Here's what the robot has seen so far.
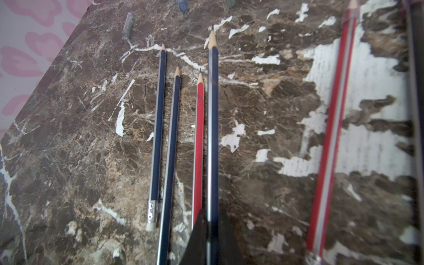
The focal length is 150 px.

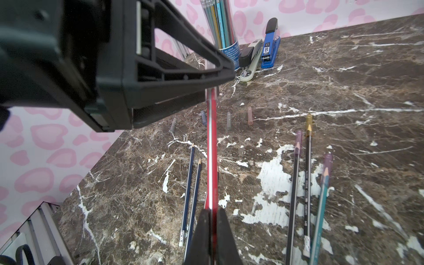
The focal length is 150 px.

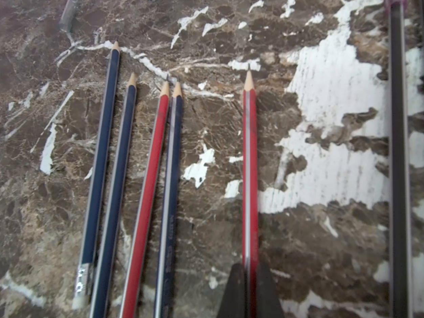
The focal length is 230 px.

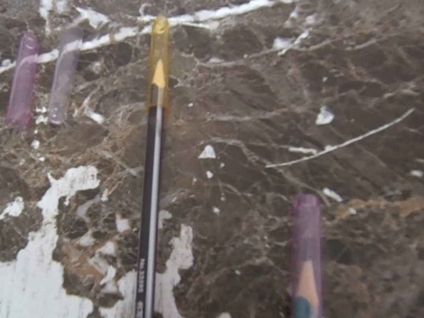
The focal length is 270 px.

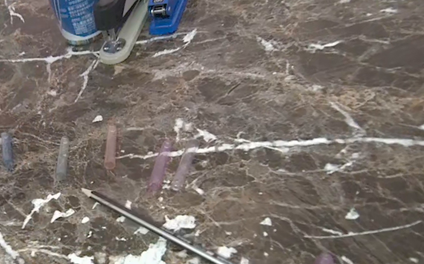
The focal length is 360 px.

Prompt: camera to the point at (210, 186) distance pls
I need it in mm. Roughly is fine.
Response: About 295 millimetres.

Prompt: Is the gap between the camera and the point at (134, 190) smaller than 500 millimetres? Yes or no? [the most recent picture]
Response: yes

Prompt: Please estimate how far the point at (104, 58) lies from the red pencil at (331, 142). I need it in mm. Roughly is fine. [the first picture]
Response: ~298 millimetres

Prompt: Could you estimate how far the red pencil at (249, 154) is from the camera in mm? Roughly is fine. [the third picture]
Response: It's roughly 115 millimetres from the lens.

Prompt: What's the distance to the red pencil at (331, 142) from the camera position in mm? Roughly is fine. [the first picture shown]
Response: It's 87 millimetres away.

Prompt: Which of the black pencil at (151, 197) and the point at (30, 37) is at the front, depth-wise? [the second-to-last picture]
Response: It's the black pencil at (151, 197).

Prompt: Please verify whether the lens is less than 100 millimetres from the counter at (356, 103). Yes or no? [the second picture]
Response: no

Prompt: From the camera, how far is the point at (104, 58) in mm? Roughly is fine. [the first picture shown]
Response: Roughly 230 millimetres.

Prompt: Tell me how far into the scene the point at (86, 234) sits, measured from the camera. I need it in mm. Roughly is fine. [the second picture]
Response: I'd estimate 306 millimetres.

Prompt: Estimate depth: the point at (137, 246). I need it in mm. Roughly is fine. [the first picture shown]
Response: That's 113 millimetres.

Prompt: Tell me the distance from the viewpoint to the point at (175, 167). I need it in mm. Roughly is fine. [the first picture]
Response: Around 123 millimetres.

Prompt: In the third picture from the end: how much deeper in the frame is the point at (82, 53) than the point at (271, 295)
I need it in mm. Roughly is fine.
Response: Just about 153 millimetres.

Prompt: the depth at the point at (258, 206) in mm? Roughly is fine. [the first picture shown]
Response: I'd estimate 94 millimetres.

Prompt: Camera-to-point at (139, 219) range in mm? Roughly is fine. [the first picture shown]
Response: About 120 millimetres.

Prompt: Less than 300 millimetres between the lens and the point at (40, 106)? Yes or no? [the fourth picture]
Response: yes

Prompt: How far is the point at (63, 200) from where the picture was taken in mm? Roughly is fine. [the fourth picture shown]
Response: 104 millimetres, roughly.

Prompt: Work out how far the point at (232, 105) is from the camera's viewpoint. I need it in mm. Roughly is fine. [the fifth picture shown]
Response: It's about 355 millimetres away.

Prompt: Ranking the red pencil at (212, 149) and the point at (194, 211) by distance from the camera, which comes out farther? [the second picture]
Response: The point at (194, 211), it's more distant.

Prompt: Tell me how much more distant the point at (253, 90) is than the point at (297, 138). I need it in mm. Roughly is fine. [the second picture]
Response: It's 123 millimetres farther away.

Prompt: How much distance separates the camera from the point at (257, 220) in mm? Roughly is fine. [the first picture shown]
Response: Close to 91 millimetres.

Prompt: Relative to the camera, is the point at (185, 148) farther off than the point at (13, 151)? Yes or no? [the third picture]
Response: no

